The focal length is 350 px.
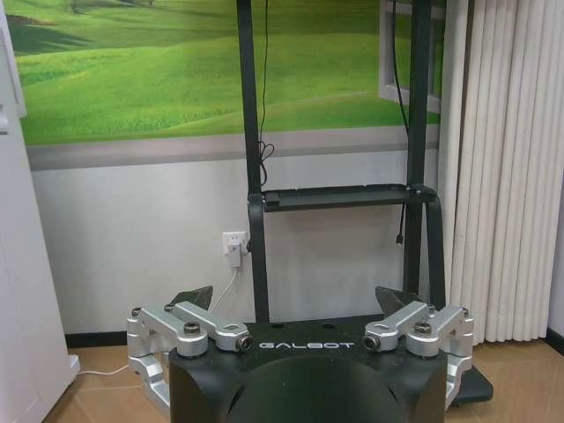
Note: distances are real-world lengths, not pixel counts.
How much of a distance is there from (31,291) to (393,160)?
3.764 ft

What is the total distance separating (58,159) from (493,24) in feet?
4.597

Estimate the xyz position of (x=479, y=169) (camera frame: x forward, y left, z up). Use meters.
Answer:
(1.052, -0.623, 0.142)

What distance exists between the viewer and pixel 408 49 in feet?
3.580

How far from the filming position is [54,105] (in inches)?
43.31

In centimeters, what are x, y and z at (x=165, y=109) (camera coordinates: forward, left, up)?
(111.6, 36.5, 34.6)

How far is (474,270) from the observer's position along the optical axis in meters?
1.122

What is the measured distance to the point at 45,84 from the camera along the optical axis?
108.4 centimetres

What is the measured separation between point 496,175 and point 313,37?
2.356ft

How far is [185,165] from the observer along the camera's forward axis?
1162 millimetres

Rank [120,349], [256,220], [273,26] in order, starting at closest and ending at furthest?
[256,220]
[273,26]
[120,349]

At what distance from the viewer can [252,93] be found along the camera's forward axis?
3.226ft

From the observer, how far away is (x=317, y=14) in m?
1.063

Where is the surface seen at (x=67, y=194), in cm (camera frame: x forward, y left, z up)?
(117.0, 71.8, 7.4)

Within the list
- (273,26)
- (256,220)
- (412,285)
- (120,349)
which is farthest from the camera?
(120,349)

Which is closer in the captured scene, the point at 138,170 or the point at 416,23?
the point at 416,23

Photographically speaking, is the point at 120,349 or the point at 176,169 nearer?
the point at 176,169

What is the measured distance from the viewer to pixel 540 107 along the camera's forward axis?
3.326 feet

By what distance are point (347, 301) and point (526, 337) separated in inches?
24.36

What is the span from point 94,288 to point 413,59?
132.7 centimetres

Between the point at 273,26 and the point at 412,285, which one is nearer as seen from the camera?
the point at 273,26

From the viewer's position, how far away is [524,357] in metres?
1.151

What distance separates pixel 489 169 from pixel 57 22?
1.401 m
